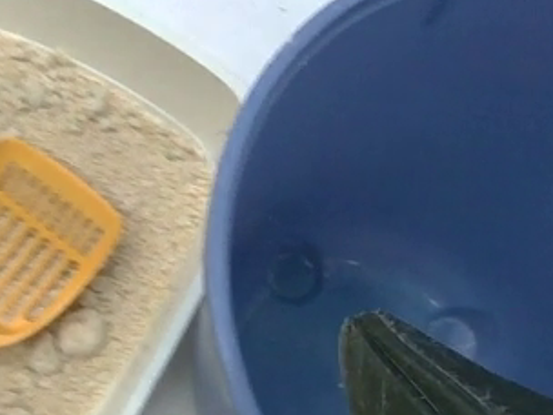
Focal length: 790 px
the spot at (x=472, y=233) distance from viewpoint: 47cm
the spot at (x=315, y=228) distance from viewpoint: 50cm
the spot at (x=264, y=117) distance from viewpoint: 27cm
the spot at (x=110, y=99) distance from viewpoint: 53cm
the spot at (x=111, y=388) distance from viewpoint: 47cm
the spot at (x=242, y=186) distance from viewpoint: 27cm
